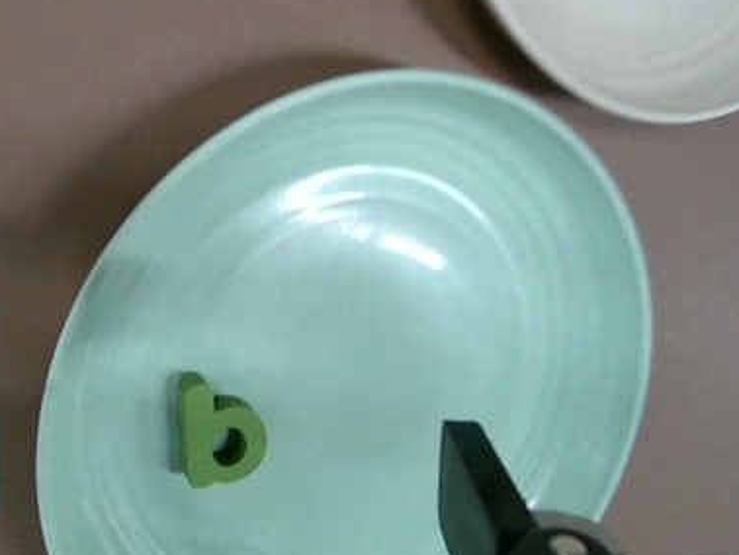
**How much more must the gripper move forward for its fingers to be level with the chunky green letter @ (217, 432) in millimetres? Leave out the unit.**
45

